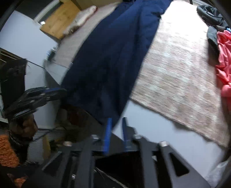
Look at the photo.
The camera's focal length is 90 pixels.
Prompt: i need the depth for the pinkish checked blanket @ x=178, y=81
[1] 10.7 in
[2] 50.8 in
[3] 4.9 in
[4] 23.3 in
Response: [3]

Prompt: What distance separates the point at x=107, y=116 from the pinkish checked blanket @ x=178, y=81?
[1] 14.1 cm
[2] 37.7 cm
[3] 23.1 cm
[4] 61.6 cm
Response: [1]

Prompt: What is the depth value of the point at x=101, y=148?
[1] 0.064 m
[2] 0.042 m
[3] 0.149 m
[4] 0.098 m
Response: [1]

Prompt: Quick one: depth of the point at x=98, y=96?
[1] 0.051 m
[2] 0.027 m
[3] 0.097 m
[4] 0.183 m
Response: [4]

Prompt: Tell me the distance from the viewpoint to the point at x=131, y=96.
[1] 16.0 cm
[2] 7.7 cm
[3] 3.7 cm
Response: [1]

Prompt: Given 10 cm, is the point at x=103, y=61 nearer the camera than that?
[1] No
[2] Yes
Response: [1]

